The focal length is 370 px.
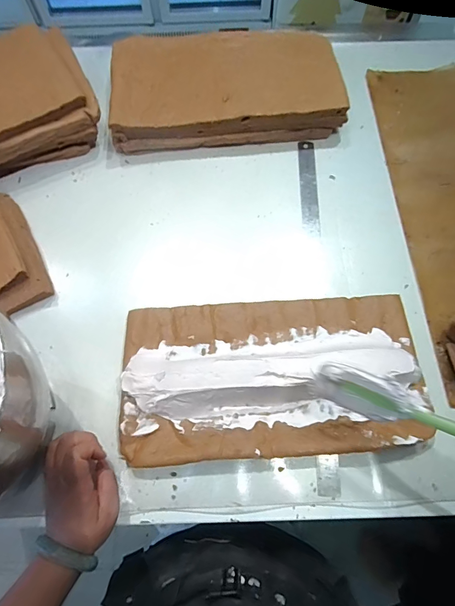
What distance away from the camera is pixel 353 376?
1.181 ft

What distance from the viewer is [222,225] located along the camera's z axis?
58.8cm

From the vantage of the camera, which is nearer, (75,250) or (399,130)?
(75,250)

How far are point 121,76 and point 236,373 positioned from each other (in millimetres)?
518

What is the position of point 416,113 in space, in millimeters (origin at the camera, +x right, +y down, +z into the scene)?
(331, -333, 654)

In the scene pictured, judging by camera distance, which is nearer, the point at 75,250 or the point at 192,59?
the point at 75,250

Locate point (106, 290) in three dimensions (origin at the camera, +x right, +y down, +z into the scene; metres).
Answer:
(-0.181, -0.018, 0.556)

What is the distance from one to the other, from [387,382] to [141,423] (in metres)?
0.28

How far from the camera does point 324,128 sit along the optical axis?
2.030ft

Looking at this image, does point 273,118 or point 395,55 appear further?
point 395,55

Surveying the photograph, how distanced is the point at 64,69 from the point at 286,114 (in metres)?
0.35

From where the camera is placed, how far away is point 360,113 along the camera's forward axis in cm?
65.5

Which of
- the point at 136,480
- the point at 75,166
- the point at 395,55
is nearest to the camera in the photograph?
the point at 136,480

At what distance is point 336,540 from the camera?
4.068 ft

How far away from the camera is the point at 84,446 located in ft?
1.28

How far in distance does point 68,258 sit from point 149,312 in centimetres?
16.4

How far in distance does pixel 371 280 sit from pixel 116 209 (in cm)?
40.2

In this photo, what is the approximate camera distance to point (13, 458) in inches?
13.37

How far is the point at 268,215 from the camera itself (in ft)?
1.91

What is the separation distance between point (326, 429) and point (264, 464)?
88 millimetres

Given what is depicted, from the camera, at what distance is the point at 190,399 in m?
0.44

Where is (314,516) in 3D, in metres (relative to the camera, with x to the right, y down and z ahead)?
(0.102, 0.250, 0.436)

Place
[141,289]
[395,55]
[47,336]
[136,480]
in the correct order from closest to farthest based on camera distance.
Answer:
[136,480] < [47,336] < [141,289] < [395,55]
